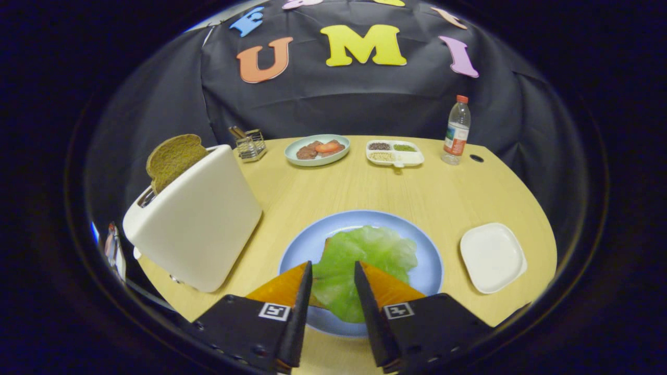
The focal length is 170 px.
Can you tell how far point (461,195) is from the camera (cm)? 30.3 centimetres.
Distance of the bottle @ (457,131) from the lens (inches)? 13.4 inches.
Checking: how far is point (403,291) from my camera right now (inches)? 3.2 inches.
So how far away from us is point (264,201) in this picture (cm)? 34.6 centimetres.
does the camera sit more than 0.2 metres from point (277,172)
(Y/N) Y.
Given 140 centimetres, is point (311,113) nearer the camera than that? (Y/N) Y.
